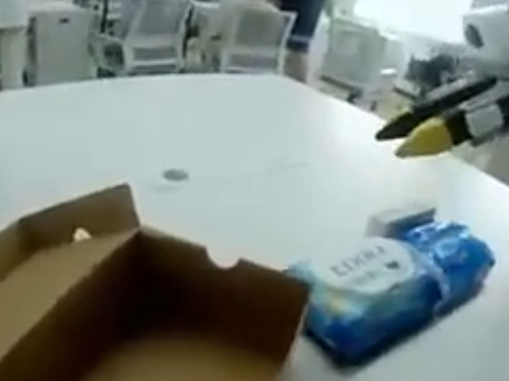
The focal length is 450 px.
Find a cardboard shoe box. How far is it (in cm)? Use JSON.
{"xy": [51, 337], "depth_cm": 26.8}
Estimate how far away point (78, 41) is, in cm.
266.2
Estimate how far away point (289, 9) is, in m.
3.121
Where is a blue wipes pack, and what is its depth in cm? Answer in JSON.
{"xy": [373, 295], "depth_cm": 38.2}
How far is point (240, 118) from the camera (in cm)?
91.9
